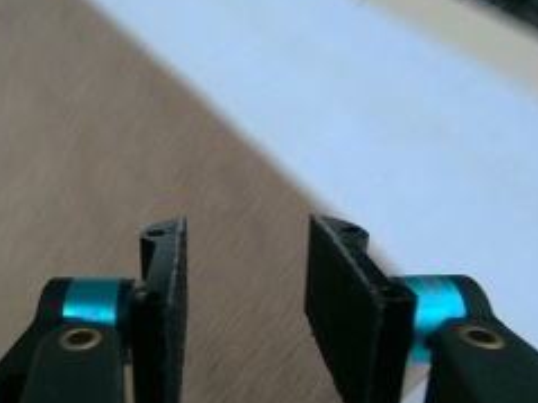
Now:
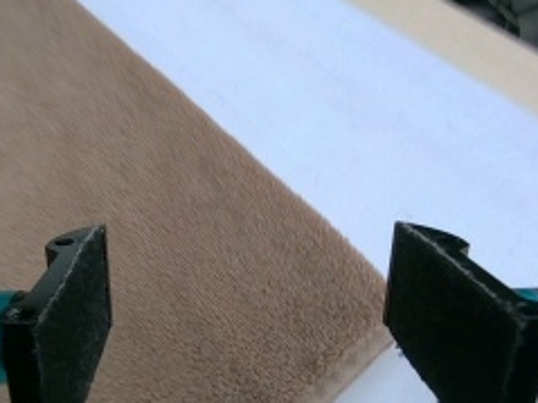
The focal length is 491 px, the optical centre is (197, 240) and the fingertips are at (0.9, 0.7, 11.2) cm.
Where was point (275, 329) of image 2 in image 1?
[294, 356]
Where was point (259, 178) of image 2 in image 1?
[285, 186]
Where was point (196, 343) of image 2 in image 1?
[207, 371]
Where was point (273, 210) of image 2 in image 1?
[299, 219]
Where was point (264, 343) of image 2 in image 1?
[280, 371]
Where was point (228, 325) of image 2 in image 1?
[241, 351]
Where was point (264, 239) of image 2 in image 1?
[288, 252]
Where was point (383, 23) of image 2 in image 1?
[422, 31]
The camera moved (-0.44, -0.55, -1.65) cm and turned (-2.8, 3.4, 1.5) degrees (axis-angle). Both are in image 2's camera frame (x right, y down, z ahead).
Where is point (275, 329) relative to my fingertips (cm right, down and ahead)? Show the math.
Same point in image 1: (294, 356)
Lens distortion: small
Without the rotation = (294, 356) rotated by (2.8, -3.4, -1.5) degrees = (266, 328)
Disparity in x = 266 - 275 = -9 px, too small to triangulate
Depth by eye ≈ 18.9 cm
Right of the camera = (x - centre x) · depth / focal length = (275 - 197) · 18.9 / 491 = 3.0 cm
Down from the camera = (y - centre y) · depth / focal length = (329 - 240) · 18.9 / 491 = 3.4 cm
Offset = (right, down, depth) - fingertips = (3.0, 3.4, 18.9) - (0.9, 0.7, 11.2) = (2.1, 2.7, 7.7) cm
Between the fingers? no
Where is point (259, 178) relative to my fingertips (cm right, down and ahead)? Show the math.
Same point in image 1: (285, 186)
Lens distortion: small
Without the rotation = (285, 186) rotated by (2.8, -3.4, -1.5) degrees = (254, 160)
Disparity in y = 160 - 178 = -18 px
Pixels from centre = 160 - 240 = -80 px
Depth = (focal length · move down - pixels from centre · move ahead) / disparity = (491 · (-0.55) - (-80) · (-1.65)) / (-18) = (-270.05 - 132) / (-18) = -402.05 / (-18) = 22.3 cm
Right of the camera = (x - centre x) · depth / focal length = (259 - 197) · 22.3 / 491 = 2.8 cm
Down from the camera = (y - centre y) · depth / focal length = (178 - 240) · 22.3 / 491 = -2.8 cm
Offset = (right, down, depth) - fingertips = (2.8, -2.8, 22.3) - (0.9, 0.7, 11.2) = (1.9, -3.5, 11.1) cm
Between the fingers? no
